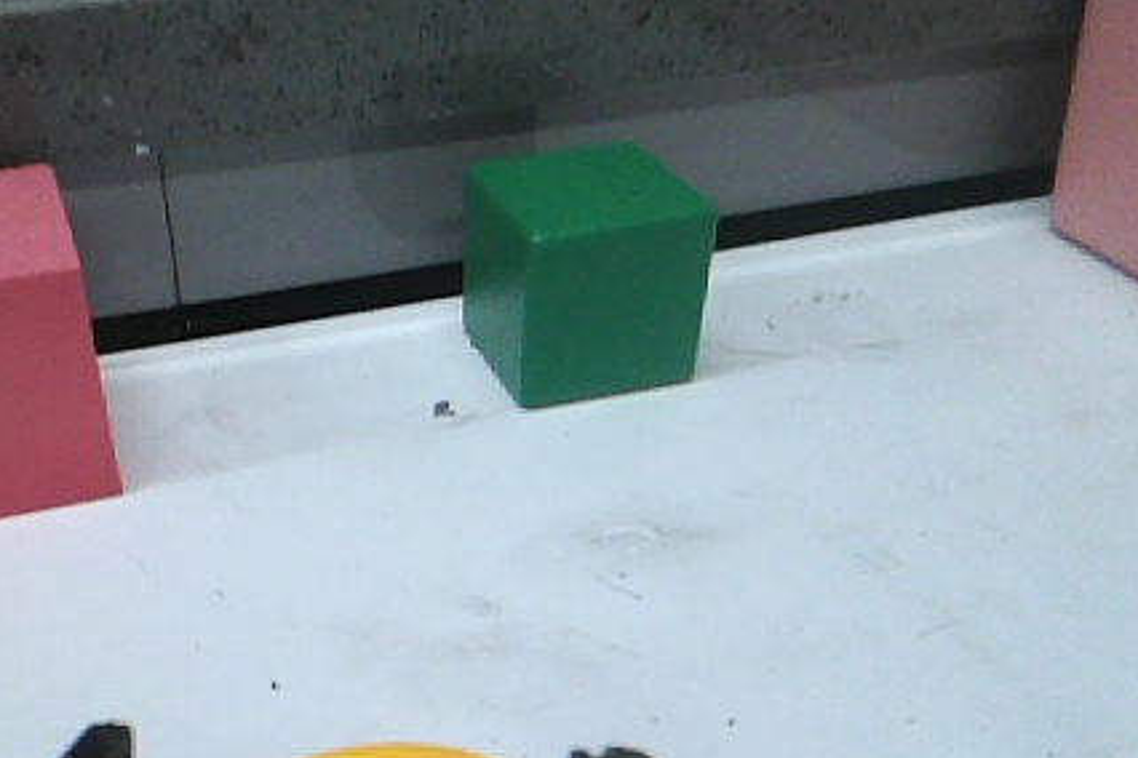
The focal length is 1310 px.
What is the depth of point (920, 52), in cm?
37.9
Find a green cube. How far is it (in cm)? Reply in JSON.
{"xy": [586, 238], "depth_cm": 30.8}
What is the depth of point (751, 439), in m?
0.32
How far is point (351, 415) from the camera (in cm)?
33.4
